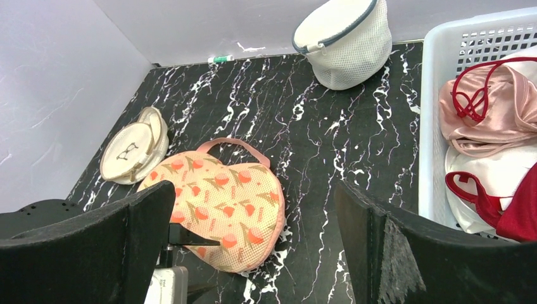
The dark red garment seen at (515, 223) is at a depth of 0.28m.
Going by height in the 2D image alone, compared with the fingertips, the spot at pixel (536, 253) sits lower.
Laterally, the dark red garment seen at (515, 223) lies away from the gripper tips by 0.26m right.
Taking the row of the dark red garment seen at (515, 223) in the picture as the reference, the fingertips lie above it.
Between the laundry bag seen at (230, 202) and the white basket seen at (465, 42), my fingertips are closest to the laundry bag.
